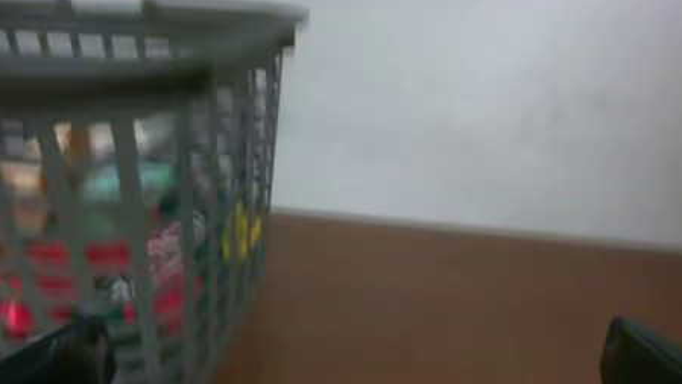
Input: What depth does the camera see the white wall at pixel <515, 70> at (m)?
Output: 0.565 m
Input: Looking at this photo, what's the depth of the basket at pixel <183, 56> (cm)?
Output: 24.4 cm
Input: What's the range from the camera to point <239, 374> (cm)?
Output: 42.3 cm
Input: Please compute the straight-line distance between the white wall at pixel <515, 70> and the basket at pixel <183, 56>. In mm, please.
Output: 436 mm
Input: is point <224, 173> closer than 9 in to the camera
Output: nope
